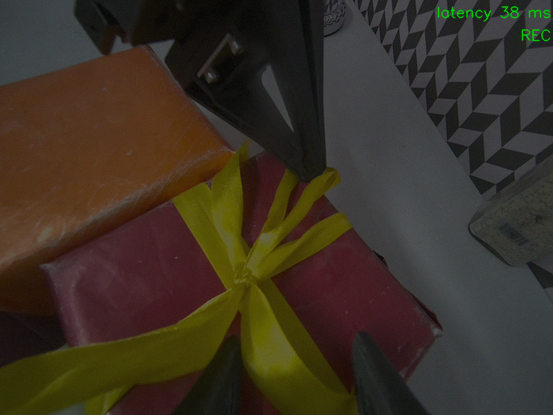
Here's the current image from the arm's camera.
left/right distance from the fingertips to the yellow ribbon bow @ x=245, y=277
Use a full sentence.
Taken left-right from the claw, the yellow ribbon bow @ x=245, y=277 is located 0.5 in left.
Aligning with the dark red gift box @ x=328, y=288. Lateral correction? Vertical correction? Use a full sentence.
Pointing the fingers straight at the dark red gift box @ x=328, y=288 calls for a shift of 1.0 in right and 0.3 in up.
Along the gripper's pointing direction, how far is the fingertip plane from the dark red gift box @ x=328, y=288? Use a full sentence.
Along where the gripper points, the separation between its tips and the dark red gift box @ x=328, y=288 is 0.9 in.
